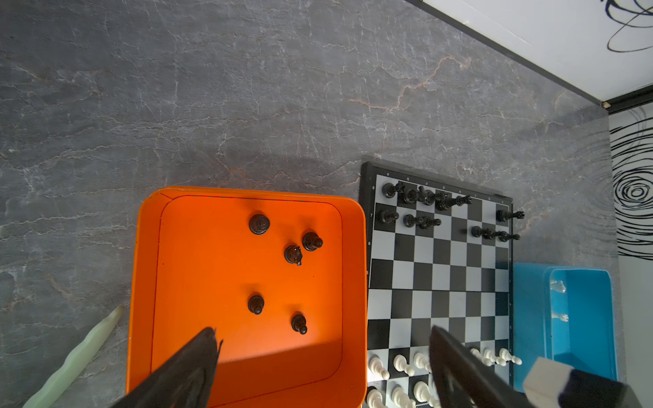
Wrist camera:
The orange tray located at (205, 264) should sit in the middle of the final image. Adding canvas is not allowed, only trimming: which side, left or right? right
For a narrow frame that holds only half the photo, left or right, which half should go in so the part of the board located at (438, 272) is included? right
